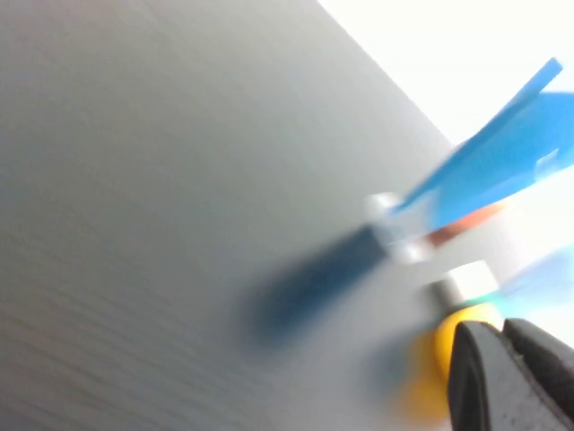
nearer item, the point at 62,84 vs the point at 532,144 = point at 62,84
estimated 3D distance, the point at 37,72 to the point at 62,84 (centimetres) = 0.9
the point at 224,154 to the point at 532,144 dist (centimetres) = 15.8
